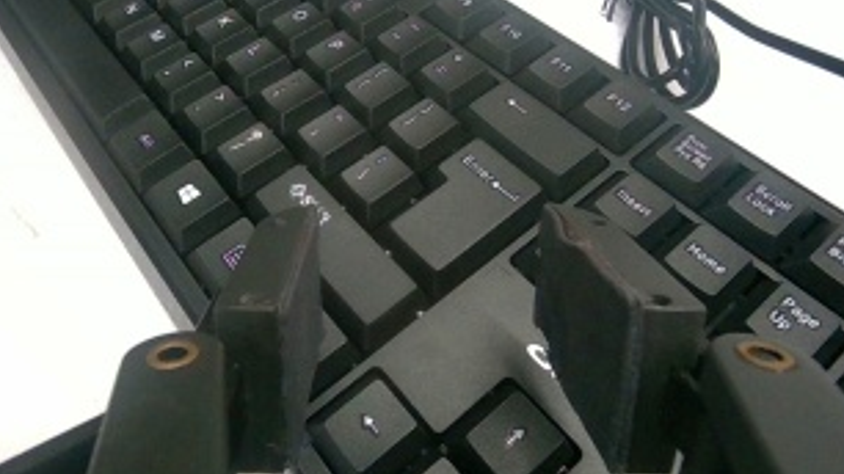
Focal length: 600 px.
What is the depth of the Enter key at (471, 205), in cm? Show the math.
True size: about 3.4 cm
Edges: (404, 258), (516, 172)
Apparent size = sqrt((516 - 404)^2 + (258 - 172)^2) = 141 px
Depth = focal length * true size / apparent size = 600 * 3.4 / 141 = 14.5 cm
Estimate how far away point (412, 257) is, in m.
0.134
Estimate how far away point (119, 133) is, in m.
0.162
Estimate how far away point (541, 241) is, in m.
0.096
